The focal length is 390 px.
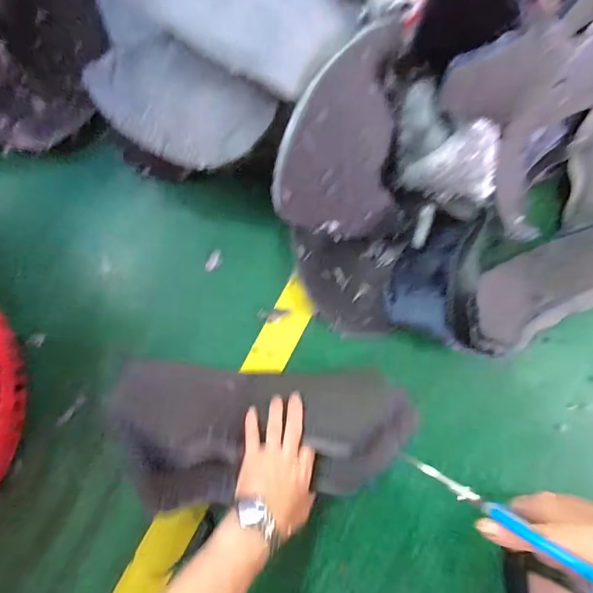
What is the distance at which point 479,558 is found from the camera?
0.473m

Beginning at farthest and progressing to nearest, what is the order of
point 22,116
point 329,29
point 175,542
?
point 22,116 → point 175,542 → point 329,29

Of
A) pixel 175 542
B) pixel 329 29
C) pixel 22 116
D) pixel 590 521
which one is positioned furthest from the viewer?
pixel 22 116

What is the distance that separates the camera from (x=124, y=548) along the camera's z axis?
1.463ft

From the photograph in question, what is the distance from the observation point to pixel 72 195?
52.7 cm

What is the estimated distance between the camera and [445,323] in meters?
0.446

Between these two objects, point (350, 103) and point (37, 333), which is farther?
point (37, 333)

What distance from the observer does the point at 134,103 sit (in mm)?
406

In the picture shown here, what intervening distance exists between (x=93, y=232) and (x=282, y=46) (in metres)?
0.338

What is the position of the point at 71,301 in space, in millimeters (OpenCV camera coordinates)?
(-286, 6, 500)

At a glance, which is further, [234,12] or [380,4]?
[380,4]

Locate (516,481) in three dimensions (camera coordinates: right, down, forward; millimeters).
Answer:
(277, 233, 496)

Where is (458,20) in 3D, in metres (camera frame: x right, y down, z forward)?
(0.154, -0.264, 0.376)

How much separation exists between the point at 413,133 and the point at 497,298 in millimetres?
247

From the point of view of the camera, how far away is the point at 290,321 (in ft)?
1.654

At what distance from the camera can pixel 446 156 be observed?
0.434 m

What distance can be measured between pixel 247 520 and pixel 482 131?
0.472m

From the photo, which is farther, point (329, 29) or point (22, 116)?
point (22, 116)

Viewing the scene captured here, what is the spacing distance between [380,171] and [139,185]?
31.0cm

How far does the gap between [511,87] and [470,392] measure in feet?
1.167

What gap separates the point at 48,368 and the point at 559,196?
71.2 centimetres

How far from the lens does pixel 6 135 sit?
50.1 centimetres

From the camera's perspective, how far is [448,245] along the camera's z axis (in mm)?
449
